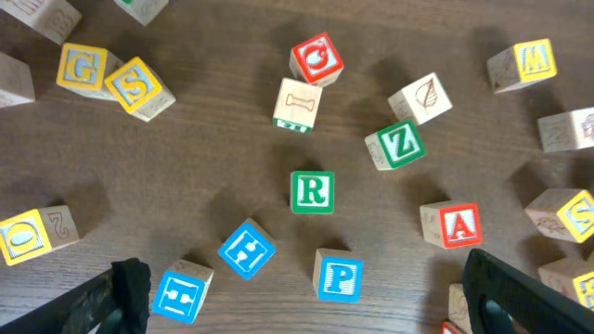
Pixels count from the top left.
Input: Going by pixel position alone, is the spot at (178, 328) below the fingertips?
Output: Yes
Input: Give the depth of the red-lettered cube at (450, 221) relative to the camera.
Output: ~22.3 centimeters
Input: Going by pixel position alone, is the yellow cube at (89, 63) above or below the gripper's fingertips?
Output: Above
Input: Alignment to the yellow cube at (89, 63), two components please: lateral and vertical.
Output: Left: 14.6 centimeters, then up: 4.5 centimeters
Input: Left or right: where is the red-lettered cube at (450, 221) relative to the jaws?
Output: Right
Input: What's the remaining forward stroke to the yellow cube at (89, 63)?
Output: ~15.0 centimeters
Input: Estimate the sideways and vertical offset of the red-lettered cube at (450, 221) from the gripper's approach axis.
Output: Right: 11.5 centimeters, then down: 6.2 centimeters
